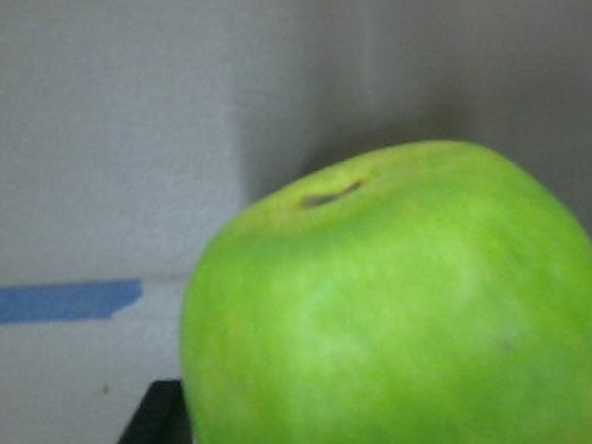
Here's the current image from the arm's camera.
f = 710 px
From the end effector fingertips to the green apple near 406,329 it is 1.7 in.
